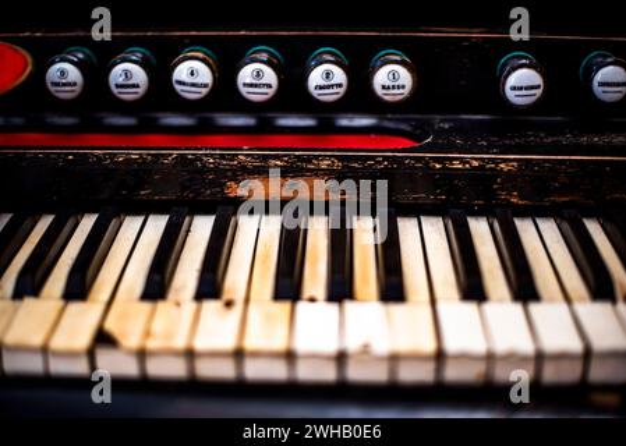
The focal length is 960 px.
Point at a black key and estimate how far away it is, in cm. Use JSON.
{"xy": [216, 254], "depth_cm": 50.1}
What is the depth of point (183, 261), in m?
0.506
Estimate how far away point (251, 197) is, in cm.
53.5
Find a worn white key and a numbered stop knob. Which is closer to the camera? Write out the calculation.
Worn white key: at (501, 311), depth ≈ 46.4 cm
Numbered stop knob: at (260, 74), depth ≈ 54.3 cm
Depths: 46.4 < 54.3
Answer: worn white key
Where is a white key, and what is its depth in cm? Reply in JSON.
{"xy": [226, 311], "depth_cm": 46.8}
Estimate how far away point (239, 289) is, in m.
0.484
